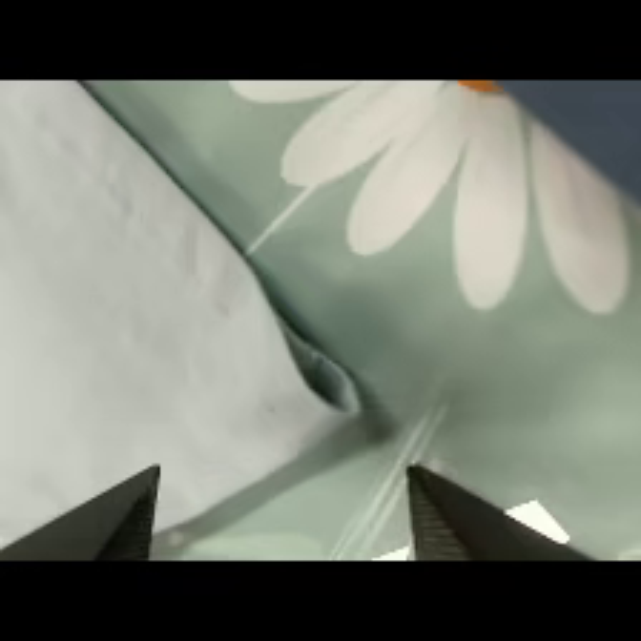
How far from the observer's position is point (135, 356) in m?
0.22

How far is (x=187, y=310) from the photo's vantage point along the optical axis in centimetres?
19.4

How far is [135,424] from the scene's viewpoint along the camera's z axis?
0.24 meters

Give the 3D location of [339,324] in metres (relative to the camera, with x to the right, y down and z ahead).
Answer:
(0.016, -0.008, 0.171)

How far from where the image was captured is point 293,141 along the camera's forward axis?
0.15 m

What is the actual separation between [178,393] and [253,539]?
0.207ft

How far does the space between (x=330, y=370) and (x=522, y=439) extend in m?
0.05

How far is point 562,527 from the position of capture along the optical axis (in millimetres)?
170

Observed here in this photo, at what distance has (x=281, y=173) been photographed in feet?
0.51

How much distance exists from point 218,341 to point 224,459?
0.157 ft

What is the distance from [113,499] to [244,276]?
67mm

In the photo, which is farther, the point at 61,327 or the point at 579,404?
the point at 61,327

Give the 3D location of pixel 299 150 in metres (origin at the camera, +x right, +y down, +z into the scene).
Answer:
(0.005, -0.047, 0.150)

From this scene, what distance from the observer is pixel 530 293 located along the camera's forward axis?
0.14 meters

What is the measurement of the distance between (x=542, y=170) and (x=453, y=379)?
55mm

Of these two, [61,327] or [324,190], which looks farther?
[61,327]

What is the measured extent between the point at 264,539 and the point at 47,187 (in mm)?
138

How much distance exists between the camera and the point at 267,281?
0.17m

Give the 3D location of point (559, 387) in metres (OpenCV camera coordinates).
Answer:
(0.064, 0.007, 0.151)

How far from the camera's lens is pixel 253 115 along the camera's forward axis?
0.496 feet
